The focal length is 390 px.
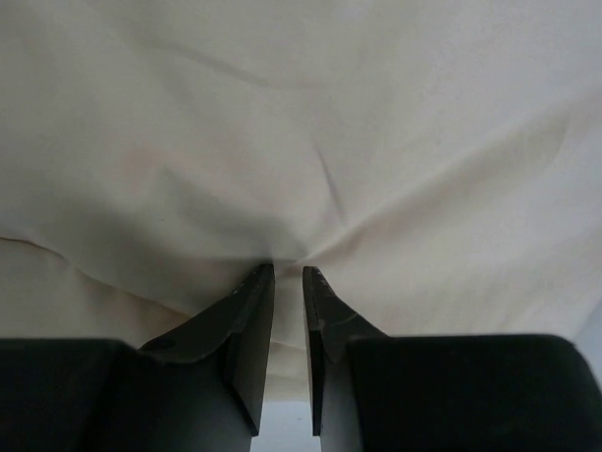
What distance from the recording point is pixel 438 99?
0.15m

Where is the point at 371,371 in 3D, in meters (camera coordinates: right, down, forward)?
(0.007, 0.014, 0.036)

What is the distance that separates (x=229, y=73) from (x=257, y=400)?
0.328ft

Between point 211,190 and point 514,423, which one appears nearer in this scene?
point 514,423

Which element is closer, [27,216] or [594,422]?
[594,422]

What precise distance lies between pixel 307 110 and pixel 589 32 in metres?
0.13

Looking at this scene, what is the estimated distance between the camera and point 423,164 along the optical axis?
16.1 centimetres

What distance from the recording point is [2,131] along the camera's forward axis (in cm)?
11.0

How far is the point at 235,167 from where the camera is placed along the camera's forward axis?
0.13 m

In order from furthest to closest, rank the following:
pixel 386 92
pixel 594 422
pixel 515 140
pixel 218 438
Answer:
pixel 515 140 > pixel 386 92 > pixel 218 438 > pixel 594 422

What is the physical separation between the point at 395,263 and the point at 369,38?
98 mm

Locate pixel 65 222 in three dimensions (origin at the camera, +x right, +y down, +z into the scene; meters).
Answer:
(-0.077, -0.001, 0.125)

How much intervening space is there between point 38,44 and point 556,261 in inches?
10.15

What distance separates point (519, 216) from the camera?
199mm

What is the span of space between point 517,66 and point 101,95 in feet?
0.51

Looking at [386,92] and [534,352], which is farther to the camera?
[386,92]

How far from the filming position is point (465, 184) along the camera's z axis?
0.17m

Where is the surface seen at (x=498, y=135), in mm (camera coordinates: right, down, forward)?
(88, -40, 169)

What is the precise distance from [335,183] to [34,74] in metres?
0.10

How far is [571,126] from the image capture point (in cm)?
17.9

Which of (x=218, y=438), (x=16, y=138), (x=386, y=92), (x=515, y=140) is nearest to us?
(x=218, y=438)

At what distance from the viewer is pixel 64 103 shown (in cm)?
11.2

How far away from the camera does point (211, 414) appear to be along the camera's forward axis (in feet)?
0.20
